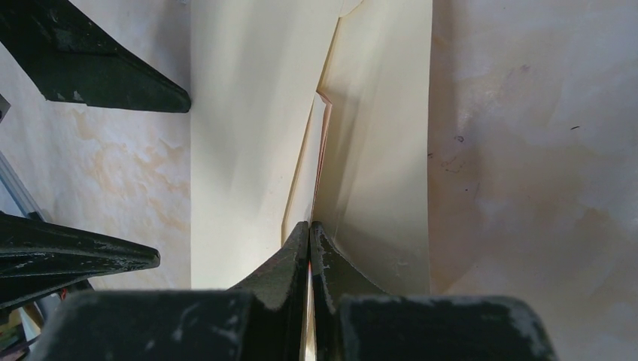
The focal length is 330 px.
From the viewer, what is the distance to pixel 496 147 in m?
0.10

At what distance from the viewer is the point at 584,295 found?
0.319 feet

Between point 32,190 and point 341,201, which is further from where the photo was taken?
point 32,190

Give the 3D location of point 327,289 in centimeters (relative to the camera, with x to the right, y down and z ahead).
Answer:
(0.2, 2.4, 7.4)

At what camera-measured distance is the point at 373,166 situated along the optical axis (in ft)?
0.42

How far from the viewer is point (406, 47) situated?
108 mm

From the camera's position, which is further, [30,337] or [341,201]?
[30,337]

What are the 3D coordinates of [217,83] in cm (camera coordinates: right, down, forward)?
(-5.4, -5.3, 17.1)

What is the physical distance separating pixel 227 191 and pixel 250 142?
0.128ft

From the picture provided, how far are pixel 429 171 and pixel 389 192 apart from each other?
0.02 m

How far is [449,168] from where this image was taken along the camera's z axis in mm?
111

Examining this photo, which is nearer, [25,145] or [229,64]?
[229,64]

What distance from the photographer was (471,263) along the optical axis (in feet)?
0.38

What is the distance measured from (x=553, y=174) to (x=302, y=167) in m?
0.09

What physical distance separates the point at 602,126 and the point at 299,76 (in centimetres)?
10.3

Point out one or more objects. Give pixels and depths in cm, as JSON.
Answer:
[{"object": "envelope", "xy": [248, 113], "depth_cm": 16.2}]

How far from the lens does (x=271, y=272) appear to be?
0.09 m

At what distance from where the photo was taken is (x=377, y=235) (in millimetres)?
134
